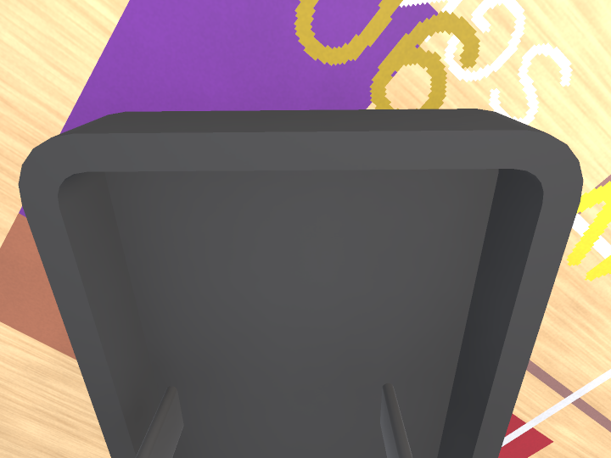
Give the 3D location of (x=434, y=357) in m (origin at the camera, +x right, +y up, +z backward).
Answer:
(0.039, -0.039, -0.119)

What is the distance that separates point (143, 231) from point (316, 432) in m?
0.089

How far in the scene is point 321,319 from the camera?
11.3 cm

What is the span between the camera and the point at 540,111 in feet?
0.297

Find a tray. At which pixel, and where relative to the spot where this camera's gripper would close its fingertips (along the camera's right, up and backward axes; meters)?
(303,272), offset (0.007, 0.040, 0.009)

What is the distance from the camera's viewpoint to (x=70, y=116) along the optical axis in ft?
0.300

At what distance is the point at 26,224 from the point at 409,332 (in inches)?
4.28

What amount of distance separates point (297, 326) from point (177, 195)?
5.0cm

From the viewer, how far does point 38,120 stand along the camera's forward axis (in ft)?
0.302

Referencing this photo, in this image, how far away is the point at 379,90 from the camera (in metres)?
0.089

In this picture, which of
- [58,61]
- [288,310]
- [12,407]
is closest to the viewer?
[58,61]

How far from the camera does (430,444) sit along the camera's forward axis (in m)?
0.137

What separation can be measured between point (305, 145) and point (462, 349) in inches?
3.24

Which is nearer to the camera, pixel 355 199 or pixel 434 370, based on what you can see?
pixel 355 199

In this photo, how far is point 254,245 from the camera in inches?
4.05

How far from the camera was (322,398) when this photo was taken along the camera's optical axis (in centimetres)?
12.7

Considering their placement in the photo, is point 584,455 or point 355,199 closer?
point 355,199

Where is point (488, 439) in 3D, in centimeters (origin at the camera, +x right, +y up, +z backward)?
(4.9, -5.7, -10.7)
